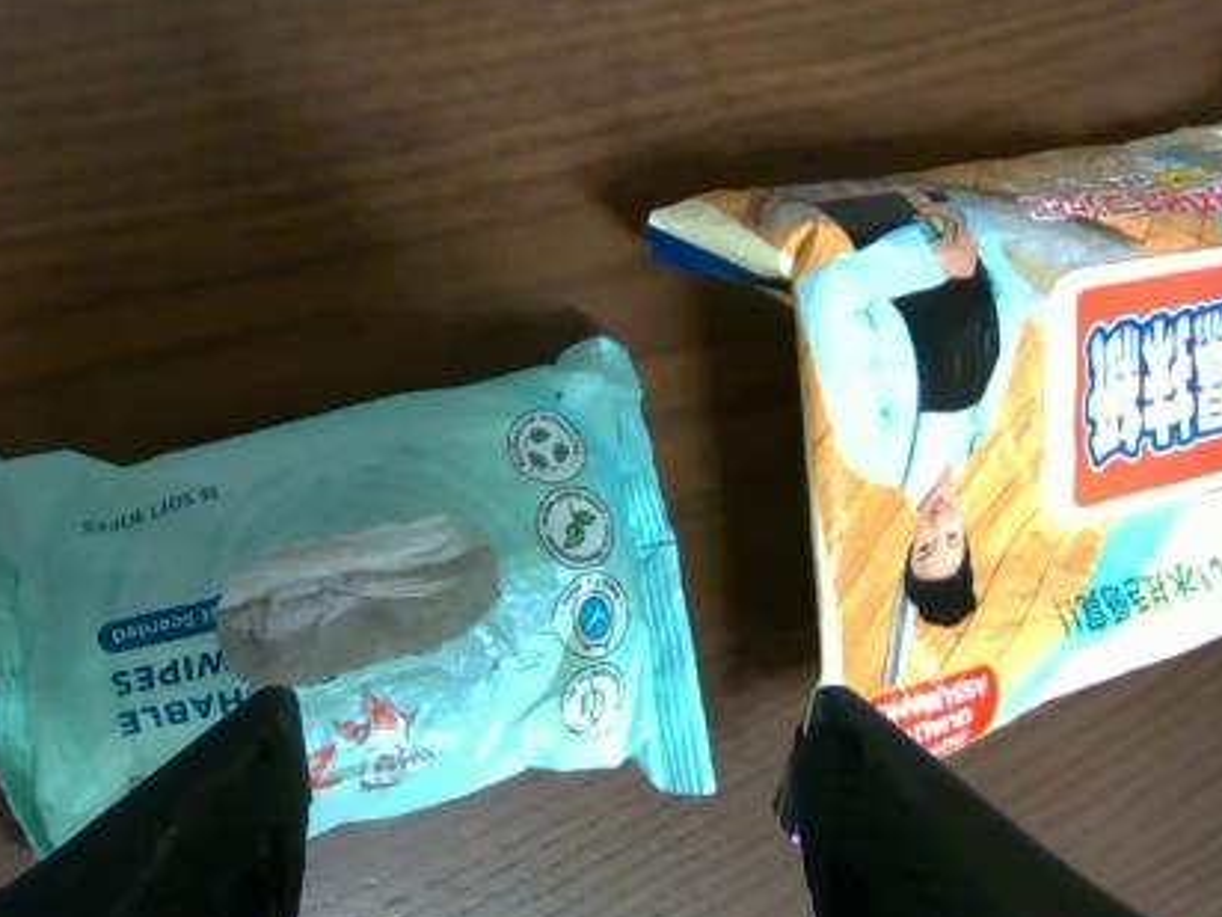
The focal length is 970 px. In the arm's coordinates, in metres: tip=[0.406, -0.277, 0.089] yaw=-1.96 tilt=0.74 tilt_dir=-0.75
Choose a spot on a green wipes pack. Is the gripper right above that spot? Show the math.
Green wipes pack: at (401, 553)
Spot straight below the gripper: (420, 697)
Gap right in the picture ≈ -0.004 m
Gap up in the picture ≈ 0.022 m
Picture right, in the arm's axes = (cos(yaw), sin(yaw)) = (cos(-1.96), sin(-1.96)) = (-0.379, -0.925)
Picture up, in the arm's axes = (-sin(yaw), cos(yaw)) = (0.925, -0.379)
Move = gap right × picture right + gap up × picture up = -0.004 × (-0.379, -0.925) + 0.022 × (0.925, -0.379) = (0.022, -0.005) m
Goal = tip + move = (0.406, -0.277) + (0.022, -0.005) = (0.428, -0.282) m
Distance to move = √(0.022² + (-0.005)²) = 0.023 m
Lined up (within 0.02 m)? 0.023 ≥ 0.02, so no
